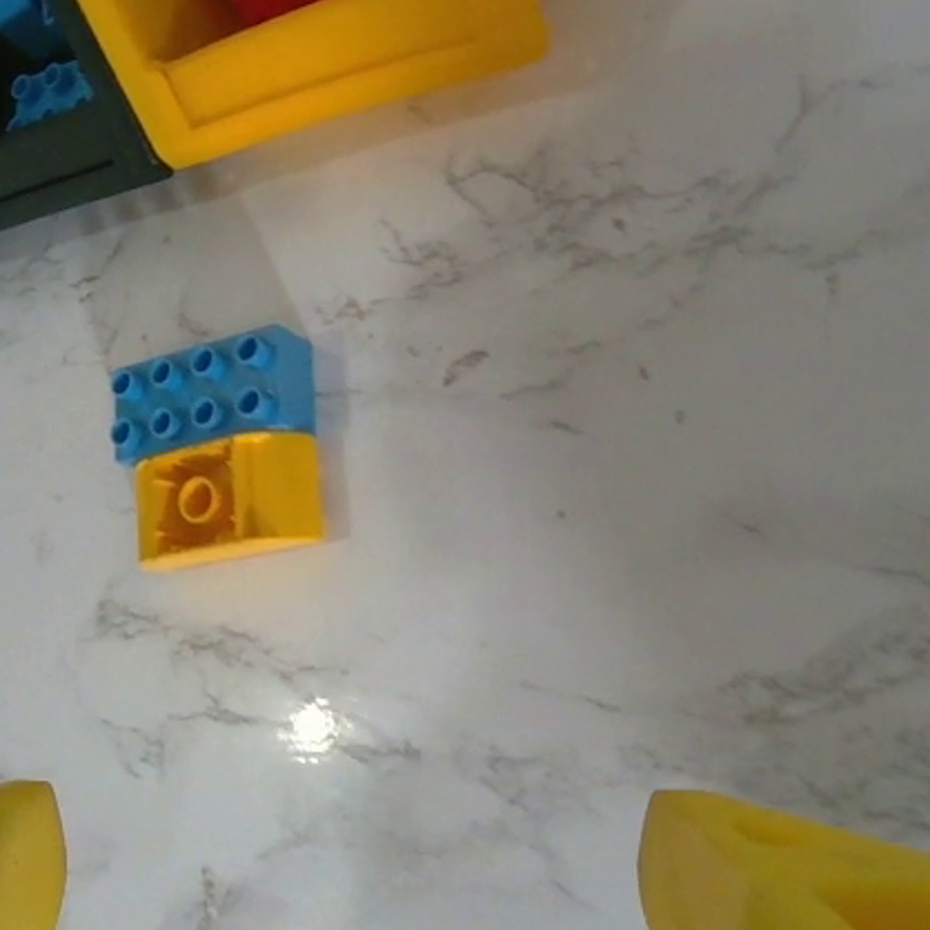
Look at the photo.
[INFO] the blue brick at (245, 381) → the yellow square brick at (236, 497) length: 1.4 inches.
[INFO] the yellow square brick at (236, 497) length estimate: 2.2 inches.
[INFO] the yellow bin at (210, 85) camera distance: 9.8 inches.
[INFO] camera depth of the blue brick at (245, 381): 10.1 inches.
